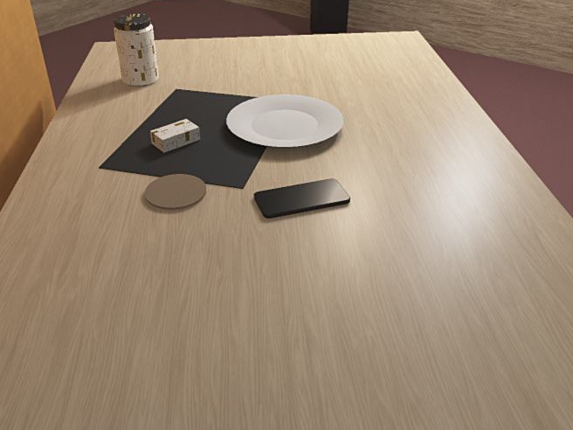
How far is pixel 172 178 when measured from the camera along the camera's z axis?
97.4 centimetres

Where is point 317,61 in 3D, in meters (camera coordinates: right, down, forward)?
(0.076, -0.378, 1.431)

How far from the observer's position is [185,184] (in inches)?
37.76

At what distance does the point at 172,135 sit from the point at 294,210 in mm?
302

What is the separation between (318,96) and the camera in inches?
49.73

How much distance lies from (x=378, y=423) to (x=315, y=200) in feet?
1.31

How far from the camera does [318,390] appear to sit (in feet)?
2.08

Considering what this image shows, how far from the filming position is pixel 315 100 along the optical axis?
1.21m

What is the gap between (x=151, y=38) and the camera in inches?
49.81

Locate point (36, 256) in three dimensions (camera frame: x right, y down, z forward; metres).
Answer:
(-0.360, 0.060, 0.812)

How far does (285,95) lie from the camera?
4.014ft

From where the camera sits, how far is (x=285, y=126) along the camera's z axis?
1.14 meters

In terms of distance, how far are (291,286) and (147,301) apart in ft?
0.62

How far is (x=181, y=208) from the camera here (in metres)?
0.91

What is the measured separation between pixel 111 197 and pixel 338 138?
1.440 feet

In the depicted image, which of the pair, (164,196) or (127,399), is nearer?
(127,399)

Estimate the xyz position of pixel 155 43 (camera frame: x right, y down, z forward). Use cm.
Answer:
(-35.3, -46.4, 154.4)

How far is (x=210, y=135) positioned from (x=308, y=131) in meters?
0.19

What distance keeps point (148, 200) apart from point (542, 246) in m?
0.60
